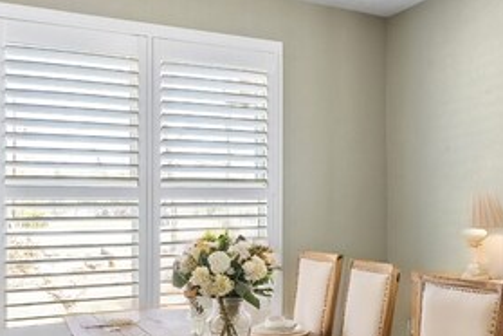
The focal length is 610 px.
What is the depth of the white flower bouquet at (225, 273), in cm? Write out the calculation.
Edge pixels: (172, 268), (279, 268)
Physical span ≈ 38.6 cm
Apparent span = 279 − 172 = 107 px
Distance = focal length × physical span ÷ apparent span = 610 × 38.6 ÷ 107 = 220.1 cm
